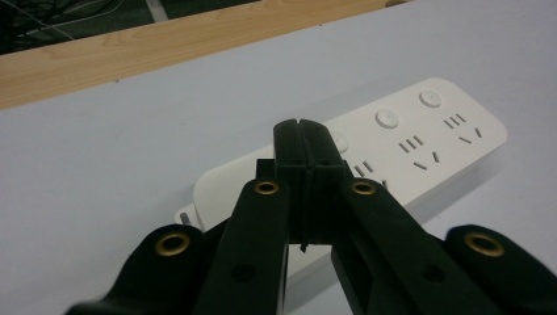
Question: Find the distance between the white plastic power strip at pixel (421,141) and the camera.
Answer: Maybe 180 mm.

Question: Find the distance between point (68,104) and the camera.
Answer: Maybe 217 mm.

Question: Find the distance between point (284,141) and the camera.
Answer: Maybe 91 mm.

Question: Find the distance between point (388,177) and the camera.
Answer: Maybe 163 mm.

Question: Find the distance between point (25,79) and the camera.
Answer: Maybe 254 mm.

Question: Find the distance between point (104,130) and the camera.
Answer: Maybe 205 mm.

